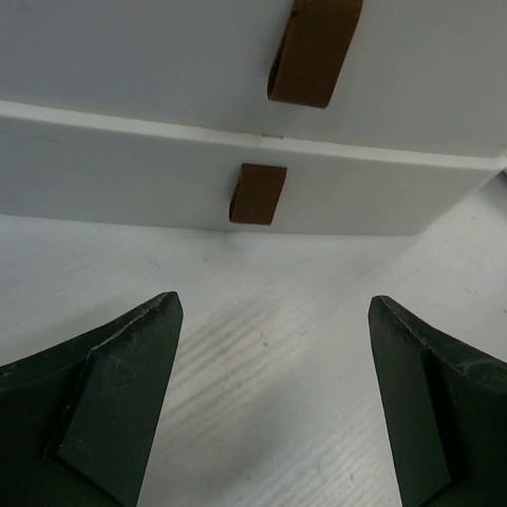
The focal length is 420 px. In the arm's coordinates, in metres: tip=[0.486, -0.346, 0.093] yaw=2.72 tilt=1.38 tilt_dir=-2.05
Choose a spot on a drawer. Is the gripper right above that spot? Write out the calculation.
Drawer: at (34, 161)
Spot straight below the gripper: (236, 351)
Error right in the picture ≈ -0.098 m
Error up in the picture ≈ 0.057 m
Picture right, in the arm's axes = (cos(yaw), sin(yaw)) = (cos(2.72), sin(2.72)) = (-0.912, 0.409)
Picture up, in the arm's axes = (-sin(yaw), cos(yaw)) = (-0.409, -0.912)
Move = error right × picture right + error up × picture up = -0.098 × (-0.912, 0.409) + 0.057 × (-0.409, -0.912) = (0.066, -0.092) m
New position = tip + move = (0.486, -0.346) + (0.066, -0.092) = (0.552, -0.438) m
Distance to move = √(0.066² + (-0.092)²) = 0.113 m
Lined up (within 0.02 m)? 0.113 ≥ 0.02, so no
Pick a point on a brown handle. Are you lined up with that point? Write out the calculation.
Brown handle: at (322, 25)
Spot straight below the gripper: (236, 351)
Error right in the picture ≈ -0.004 m
Error up in the picture ≈ 0.064 m
Picture right, in the arm's axes = (cos(yaw), sin(yaw)) = (cos(2.72), sin(2.72)) = (-0.912, 0.409)
Picture up, in the arm's axes = (-sin(yaw), cos(yaw)) = (-0.409, -0.912)
Move = error right × picture right + error up × picture up = -0.004 × (-0.912, 0.409) + 0.064 × (-0.409, -0.912) = (-0.023, -0.060) m
New position = tip + move = (0.486, -0.346) + (-0.023, -0.060) = (0.463, -0.406) m
Distance to move = √((-0.023)² + (-0.060)²) = 0.064 m
Lined up (within 0.02 m)? 0.064 ≥ 0.02, so no
